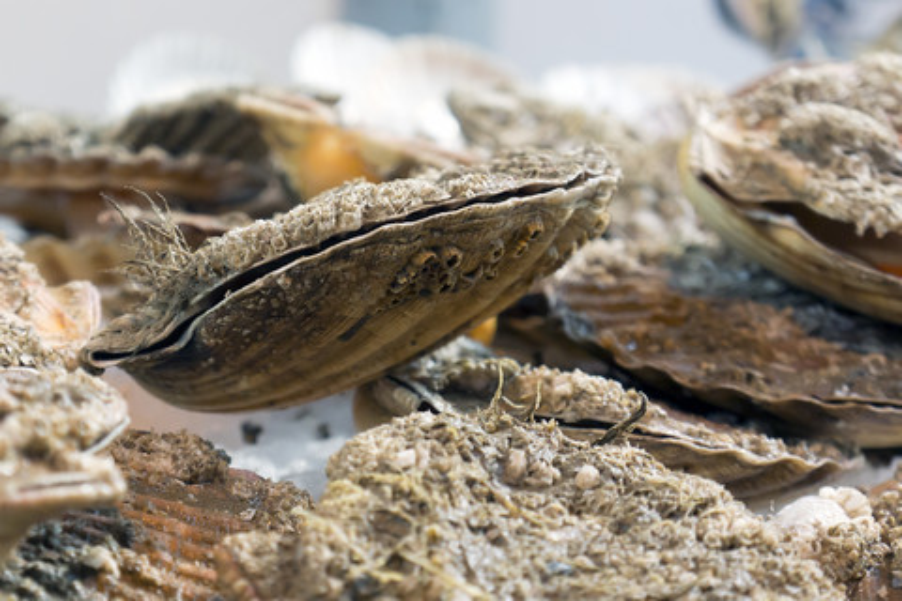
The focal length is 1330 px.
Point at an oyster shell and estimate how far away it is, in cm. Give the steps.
Position in the image: (354, 282)
Edges: (91, 365), (617, 177)
Size in pixels = √((617 − 91)² + (365 − 177)²) = 559 px
Physical size ≈ 11.4 cm
Depth = focal length × physical size ÷ size in pixels = 1330 × 11.4 ÷ 559 = 27.1 cm
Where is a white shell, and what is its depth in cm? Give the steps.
Position in the image: (632, 94)
Edges: (540, 81), (720, 94)
Size in pixels = √((720 − 540)² + (94 − 81)²) = 180 px
Physical size ≈ 7.6 cm
Depth = focal length × physical size ÷ size in pixels = 1330 × 7.6 ÷ 180 = 56.2 cm
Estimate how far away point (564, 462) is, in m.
0.257
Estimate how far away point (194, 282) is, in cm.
27.1
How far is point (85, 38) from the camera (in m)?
0.723
